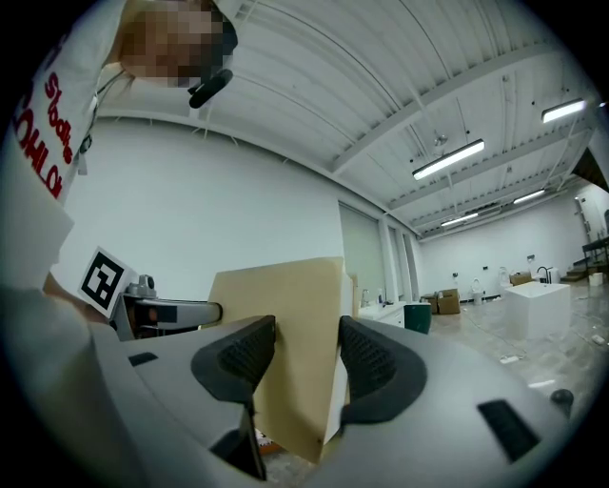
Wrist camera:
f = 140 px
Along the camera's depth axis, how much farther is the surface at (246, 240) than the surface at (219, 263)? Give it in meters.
0.19 m.

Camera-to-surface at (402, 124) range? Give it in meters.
1.13 m.

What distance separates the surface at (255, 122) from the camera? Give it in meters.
1.31 m.

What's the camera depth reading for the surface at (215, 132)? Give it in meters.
1.25 m.

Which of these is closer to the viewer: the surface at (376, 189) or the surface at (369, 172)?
The surface at (369, 172).

